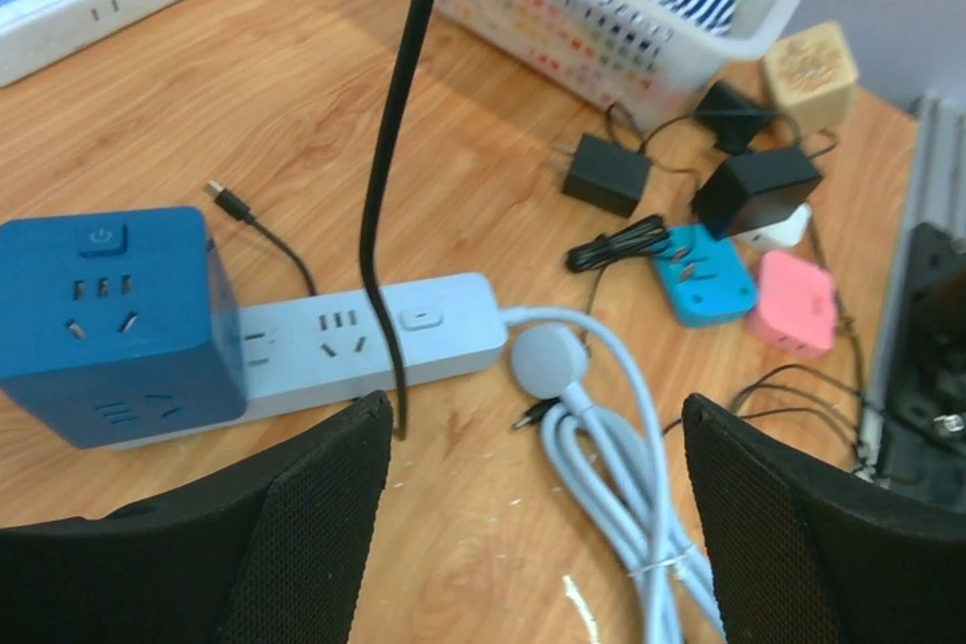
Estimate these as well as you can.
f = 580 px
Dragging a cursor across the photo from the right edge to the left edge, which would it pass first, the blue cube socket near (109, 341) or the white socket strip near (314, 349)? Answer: the white socket strip
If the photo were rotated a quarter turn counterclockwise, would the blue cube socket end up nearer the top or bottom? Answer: bottom
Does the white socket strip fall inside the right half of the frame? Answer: no
